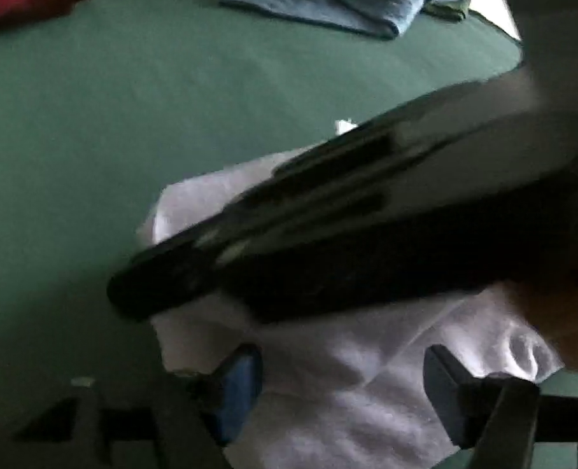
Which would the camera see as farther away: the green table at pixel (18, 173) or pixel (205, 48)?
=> pixel (205, 48)
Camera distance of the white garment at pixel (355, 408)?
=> 16.1 centimeters
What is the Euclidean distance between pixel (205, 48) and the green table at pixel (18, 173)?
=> 20.4 centimeters
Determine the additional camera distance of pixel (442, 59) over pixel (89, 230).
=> 20.0 centimeters
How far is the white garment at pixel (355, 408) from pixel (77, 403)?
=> 10.5 centimeters
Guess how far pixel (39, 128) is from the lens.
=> 29.2 centimeters
